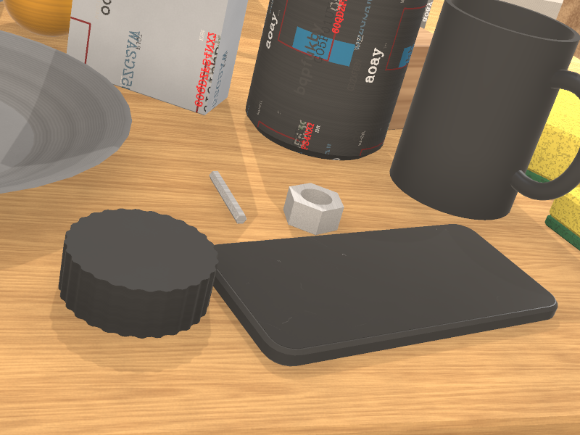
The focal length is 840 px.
Depth estimate for the phone at (x=373, y=291), please.
Answer:
0.362 m
Tell me the distance between the camera and the nut at (x=313, y=209).
Answer:
0.406 m
Camera distance of the cap at (x=137, y=272)?
Answer:
0.309 m
For the log: distance between the phone at (x=373, y=291) and the cap at (x=137, y=272)?
Answer:
0.107 m
Depth to the spot at pixel (x=370, y=54), please.
Answer:
0.462 m
